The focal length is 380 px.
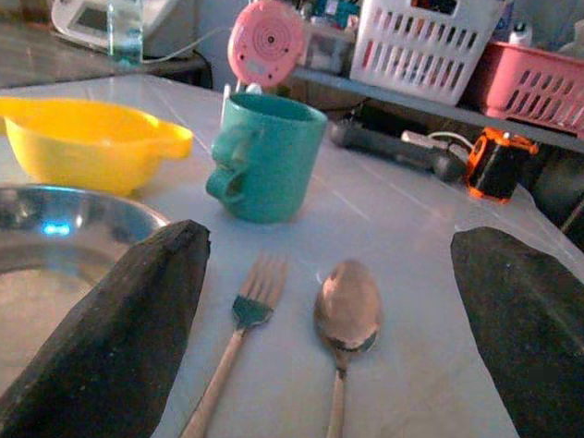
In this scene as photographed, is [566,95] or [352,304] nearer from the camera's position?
[352,304]

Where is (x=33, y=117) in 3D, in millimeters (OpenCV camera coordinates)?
(-192, -75, 277)

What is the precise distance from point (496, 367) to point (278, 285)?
0.176 m

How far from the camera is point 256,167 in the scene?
0.267 metres

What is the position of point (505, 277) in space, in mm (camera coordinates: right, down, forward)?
(44, 12, 76)

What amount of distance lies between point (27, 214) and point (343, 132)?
0.430m

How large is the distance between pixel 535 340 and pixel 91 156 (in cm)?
25.2

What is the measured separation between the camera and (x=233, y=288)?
0.768 ft

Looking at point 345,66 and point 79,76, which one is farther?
point 345,66

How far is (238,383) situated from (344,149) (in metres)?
0.452

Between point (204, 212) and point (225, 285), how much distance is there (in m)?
0.093

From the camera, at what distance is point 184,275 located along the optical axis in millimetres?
82

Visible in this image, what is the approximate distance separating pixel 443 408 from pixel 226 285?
0.138 metres

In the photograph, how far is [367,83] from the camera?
70.9 centimetres

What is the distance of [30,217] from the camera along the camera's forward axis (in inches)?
8.56

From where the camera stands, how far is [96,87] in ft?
1.939

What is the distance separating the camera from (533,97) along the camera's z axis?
0.658 meters

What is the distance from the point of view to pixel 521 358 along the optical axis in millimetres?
70

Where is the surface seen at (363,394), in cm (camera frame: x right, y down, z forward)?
(3.6, 8.9, 18.9)

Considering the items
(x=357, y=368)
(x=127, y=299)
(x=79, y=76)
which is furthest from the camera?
(x=79, y=76)

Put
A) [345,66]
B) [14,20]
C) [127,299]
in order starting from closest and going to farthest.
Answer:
[127,299] → [345,66] → [14,20]

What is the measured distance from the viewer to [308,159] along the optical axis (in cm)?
27.4

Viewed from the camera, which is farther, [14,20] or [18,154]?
[14,20]
